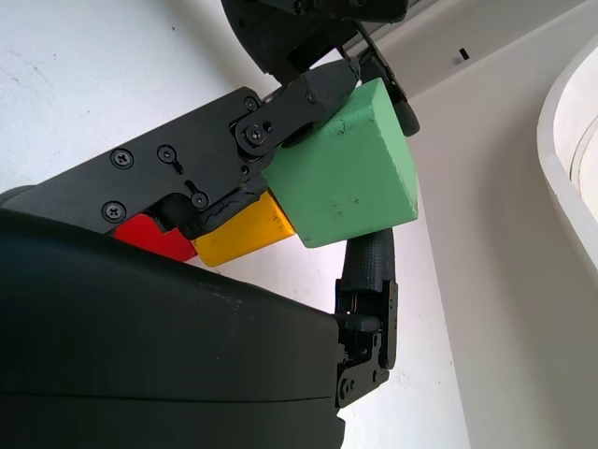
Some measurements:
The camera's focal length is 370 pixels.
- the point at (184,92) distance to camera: 292mm
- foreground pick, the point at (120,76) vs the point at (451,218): the point at (120,76)
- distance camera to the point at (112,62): 240mm
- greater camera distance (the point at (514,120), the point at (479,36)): the point at (479,36)
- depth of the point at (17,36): 192mm
